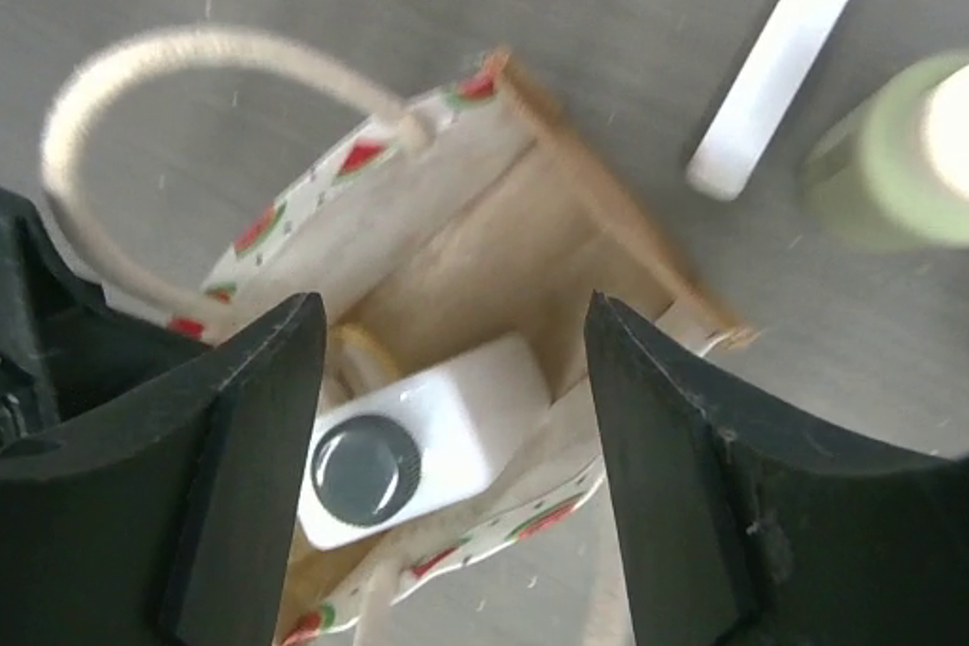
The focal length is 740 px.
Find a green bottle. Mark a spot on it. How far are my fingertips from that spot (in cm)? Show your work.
Where the fingertips would meet: at (453, 310), depth ≈ 14.9 cm
Green bottle: at (958, 157), depth ≈ 22.5 cm
Ahead = object depth − fingertip depth = 22.5 − 14.9 = 7.6 cm
Right of the fingertips ≈ 15.4 cm
Down from the fingertips ≈ -3.8 cm
Straight-line distance = √(ahead² + right² + down²) = √(7.6² + 15.4² + (-3.8)²) = 17.6 cm
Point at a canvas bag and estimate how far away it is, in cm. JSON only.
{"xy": [459, 223], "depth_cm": 42.4}
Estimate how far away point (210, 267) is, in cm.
46.5
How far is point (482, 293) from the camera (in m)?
0.419
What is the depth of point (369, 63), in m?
0.446
